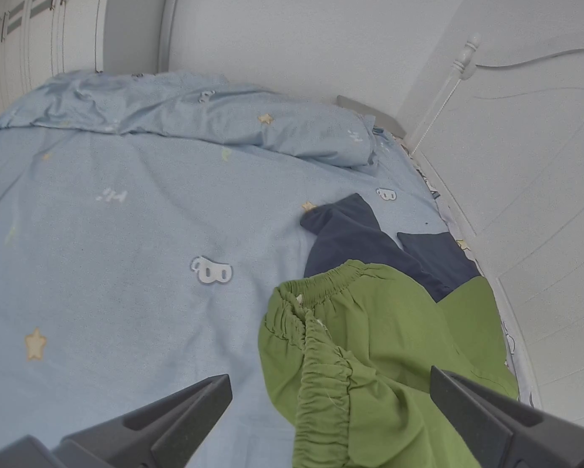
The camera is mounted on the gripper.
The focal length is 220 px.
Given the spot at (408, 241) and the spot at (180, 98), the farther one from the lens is the spot at (180, 98).
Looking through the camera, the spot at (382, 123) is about 1.053 m away.
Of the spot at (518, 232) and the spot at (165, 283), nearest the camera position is the spot at (165, 283).
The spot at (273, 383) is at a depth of 0.153 m.
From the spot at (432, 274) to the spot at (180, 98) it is 0.682 m.
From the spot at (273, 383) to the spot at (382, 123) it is 1.246 m.
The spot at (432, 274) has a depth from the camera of 0.340 m.
